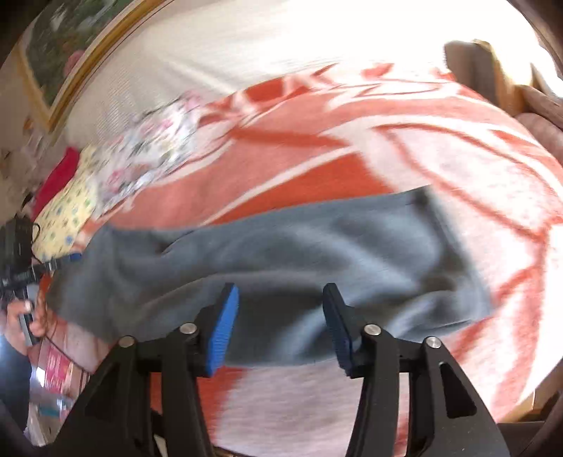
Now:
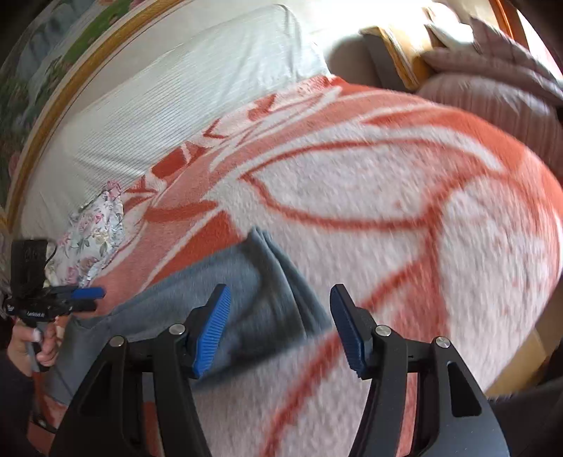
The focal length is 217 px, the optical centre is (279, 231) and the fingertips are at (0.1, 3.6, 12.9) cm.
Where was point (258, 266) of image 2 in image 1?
[438, 228]
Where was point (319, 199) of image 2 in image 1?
[467, 181]
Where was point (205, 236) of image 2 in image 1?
[335, 173]
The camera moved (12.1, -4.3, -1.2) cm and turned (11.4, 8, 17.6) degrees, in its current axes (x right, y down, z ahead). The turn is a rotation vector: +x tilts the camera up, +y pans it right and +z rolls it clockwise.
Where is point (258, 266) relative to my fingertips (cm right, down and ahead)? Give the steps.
Match in image 1: (438, 228)
Lens distortion: too large to triangulate
Estimated depth ≈ 18.4 cm
Right of the camera = (x - centre x) · depth / focal length = (258 - 279) · 18.4 / 217 = -1.8 cm
Down from the camera = (y - centre y) · depth / focal length = (266 - 231) · 18.4 / 217 = 3.0 cm
From the fingertips = (right, down, depth) - fingertips = (-1.8, 3.0, 18.4) - (0.1, 3.6, 12.9) = (-1.9, -0.6, 5.5) cm
If I closed now, would that point be between the fingertips? no
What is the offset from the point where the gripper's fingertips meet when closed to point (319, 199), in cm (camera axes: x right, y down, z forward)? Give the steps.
Match in image 1: (467, 181)
Lens distortion: too large to triangulate
Estimated depth ≈ 22.5 cm
Right of the camera = (x - centre x) · depth / focal length = (319 - 279) · 22.5 / 217 = 4.1 cm
Down from the camera = (y - centre y) · depth / focal length = (199 - 231) · 22.5 / 217 = -3.3 cm
From the fingertips = (right, down, depth) - fingertips = (4.1, -3.3, 22.5) - (0.1, 3.6, 12.9) = (4.0, -6.9, 9.6) cm
If I closed now, would that point be between the fingertips? no
